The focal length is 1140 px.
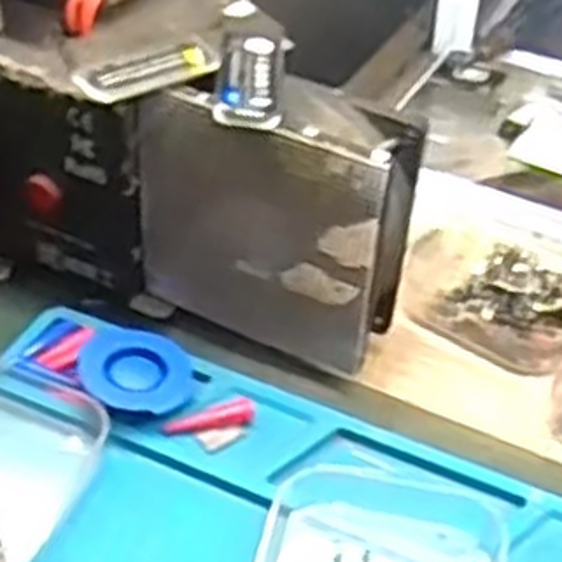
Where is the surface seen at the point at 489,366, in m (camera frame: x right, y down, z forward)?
(0.068, 0.028, 0.376)

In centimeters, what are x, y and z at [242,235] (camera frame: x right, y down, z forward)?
(-1.2, -1.4, 35.3)

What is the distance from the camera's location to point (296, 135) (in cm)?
31.7

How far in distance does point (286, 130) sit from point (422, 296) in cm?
10.7

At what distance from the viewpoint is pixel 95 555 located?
31.3 centimetres

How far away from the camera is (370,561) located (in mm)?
308

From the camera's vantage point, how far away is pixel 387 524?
31.6 centimetres

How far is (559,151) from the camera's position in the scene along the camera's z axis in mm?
458

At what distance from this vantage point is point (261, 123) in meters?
0.317

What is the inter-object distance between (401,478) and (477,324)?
2.85 inches

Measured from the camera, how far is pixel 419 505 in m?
0.322

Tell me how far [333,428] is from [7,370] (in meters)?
0.105

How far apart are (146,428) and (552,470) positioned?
0.402 ft

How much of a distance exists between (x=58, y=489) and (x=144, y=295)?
79 millimetres

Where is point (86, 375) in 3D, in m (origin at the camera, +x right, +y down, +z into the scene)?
(-0.059, 0.029, 0.345)

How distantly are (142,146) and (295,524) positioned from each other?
121 millimetres

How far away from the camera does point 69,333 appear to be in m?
0.370

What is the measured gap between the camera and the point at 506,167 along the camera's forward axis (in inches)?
18.03
